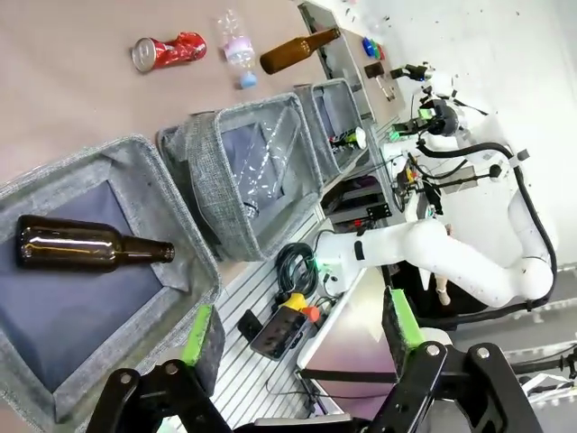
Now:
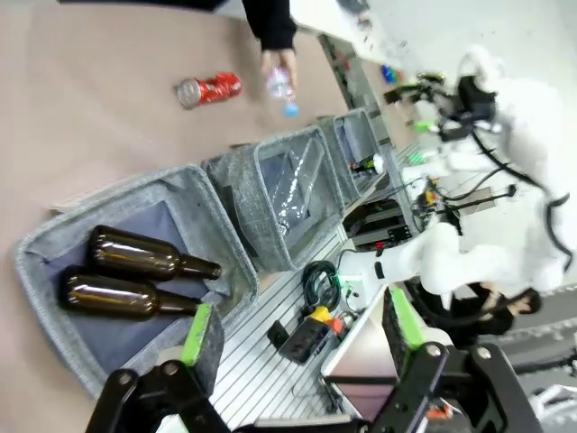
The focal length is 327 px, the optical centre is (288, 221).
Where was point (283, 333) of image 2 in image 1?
[255, 323]
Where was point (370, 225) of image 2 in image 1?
[348, 203]
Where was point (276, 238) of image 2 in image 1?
[242, 223]
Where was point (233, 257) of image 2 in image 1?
[190, 247]
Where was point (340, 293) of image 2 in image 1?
[317, 278]
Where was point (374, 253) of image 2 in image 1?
[354, 234]
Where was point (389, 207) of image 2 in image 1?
[368, 183]
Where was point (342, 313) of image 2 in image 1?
[319, 299]
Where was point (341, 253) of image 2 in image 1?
[318, 234]
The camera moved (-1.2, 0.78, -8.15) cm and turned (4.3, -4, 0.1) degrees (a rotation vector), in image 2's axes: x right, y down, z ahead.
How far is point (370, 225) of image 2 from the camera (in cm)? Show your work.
In image 1: (348, 203)
Lens distortion: small
Without the rotation = (348, 203) rotated by (-4.3, 4, -0.1) degrees = (372, 227)
Disparity in x = 372 - 370 = 2 px, too small to triangulate
Depth by eye ≈ 237.6 cm
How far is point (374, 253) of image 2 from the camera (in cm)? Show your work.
In image 1: (354, 234)
Lens distortion: small
Without the rotation = (354, 234) rotated by (-4.3, 4, -0.1) degrees = (379, 259)
Disparity in y = 259 - 253 = 6 px, too small to triangulate
Depth by eye ≈ 102.6 cm
